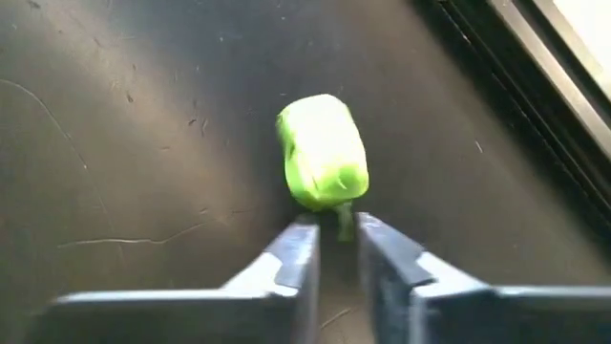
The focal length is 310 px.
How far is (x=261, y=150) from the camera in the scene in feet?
0.362

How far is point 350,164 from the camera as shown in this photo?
0.092m

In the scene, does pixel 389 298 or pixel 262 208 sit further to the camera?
pixel 262 208

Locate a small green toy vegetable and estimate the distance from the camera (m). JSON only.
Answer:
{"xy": [323, 163], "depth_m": 0.092}

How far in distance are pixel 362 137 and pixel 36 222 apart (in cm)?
11.6

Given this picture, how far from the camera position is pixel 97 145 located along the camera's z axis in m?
0.106

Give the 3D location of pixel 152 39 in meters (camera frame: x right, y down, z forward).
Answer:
(-0.057, -0.048, 0.110)

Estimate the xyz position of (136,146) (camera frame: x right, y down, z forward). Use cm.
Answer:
(-6.1, -0.9, 10.7)

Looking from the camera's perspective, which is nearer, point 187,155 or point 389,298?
point 389,298

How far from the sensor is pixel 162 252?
0.106 meters

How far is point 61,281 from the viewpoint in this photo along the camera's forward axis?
103 mm

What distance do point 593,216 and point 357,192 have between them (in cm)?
9.8

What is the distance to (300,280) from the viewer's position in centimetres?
6.5

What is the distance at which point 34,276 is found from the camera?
0.336 feet

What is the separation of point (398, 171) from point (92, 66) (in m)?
0.115

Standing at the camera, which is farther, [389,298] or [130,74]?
[130,74]

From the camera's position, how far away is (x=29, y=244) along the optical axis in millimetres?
103

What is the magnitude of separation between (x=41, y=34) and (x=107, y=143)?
0.146 ft
